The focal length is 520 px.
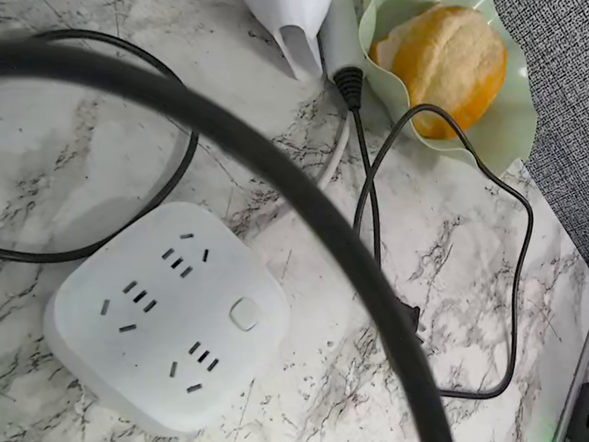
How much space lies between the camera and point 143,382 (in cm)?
27.0

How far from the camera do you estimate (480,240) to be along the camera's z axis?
0.477 m

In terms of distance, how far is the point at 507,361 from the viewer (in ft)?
1.451

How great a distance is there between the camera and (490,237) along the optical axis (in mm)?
486

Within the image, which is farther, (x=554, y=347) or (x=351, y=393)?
(x=554, y=347)

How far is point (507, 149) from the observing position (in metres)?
0.450

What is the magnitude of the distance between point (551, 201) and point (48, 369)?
1.919 feet

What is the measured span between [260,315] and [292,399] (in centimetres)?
6.2

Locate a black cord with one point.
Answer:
(90,64)

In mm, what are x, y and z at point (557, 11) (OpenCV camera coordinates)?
(290, -220, 526)

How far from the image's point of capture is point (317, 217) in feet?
0.233

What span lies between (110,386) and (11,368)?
0.149 ft

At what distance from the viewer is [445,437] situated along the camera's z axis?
0.213ft

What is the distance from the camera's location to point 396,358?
0.225 ft

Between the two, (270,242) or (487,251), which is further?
(487,251)

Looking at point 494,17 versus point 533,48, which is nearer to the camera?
point 494,17

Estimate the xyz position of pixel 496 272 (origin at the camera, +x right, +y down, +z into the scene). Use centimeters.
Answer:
(19.8, 4.8, 47.4)

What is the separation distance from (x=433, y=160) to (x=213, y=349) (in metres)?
0.278
